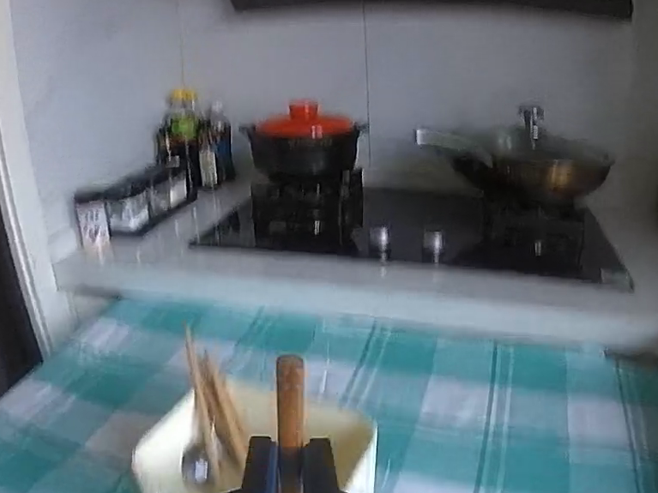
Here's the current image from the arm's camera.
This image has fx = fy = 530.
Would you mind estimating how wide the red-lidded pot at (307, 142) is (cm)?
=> 21 cm
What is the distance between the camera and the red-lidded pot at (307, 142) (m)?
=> 0.93 m
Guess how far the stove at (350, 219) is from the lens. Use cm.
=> 100 cm
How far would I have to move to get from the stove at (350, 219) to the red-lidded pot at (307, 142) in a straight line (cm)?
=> 17 cm
